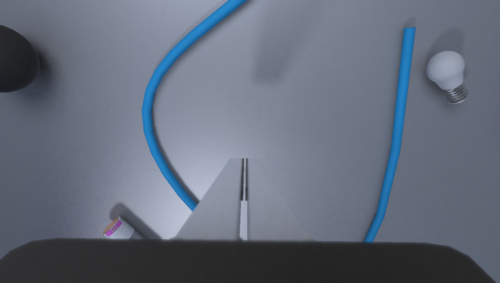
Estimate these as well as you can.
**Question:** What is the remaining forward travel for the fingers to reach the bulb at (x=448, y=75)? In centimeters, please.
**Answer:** 2.2 cm.

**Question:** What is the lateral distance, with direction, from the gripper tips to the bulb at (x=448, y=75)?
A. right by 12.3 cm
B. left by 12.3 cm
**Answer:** A.

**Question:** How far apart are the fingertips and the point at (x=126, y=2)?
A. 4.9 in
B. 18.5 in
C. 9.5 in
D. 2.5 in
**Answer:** A.

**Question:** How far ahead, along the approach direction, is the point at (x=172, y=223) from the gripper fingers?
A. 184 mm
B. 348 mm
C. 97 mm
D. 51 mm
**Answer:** D.

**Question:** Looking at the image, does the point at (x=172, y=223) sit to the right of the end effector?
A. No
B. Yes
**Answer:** A.

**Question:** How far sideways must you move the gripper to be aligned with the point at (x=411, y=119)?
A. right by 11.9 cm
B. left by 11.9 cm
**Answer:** A.

